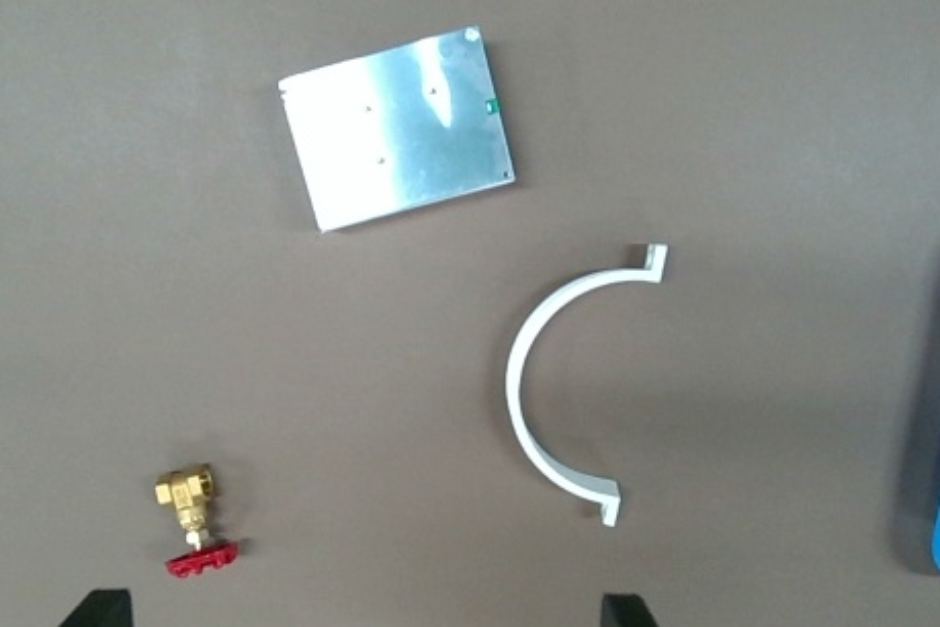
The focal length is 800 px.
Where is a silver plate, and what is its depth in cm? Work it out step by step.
Pixel: (398, 132)
Opposite edges: (299, 155), (499, 102)
Size in the image = sqrt((499 - 299)^2 + (155 - 102)^2) = 207 px
True size: about 13.1 cm
Distance from the camera = focal length * true size / size in the image = 800 * 13.1 / 207 = 50.6 cm
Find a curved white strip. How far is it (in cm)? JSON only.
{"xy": [599, 490], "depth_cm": 55.7}
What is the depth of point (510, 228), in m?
0.550
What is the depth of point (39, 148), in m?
0.550
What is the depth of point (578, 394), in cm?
56.9
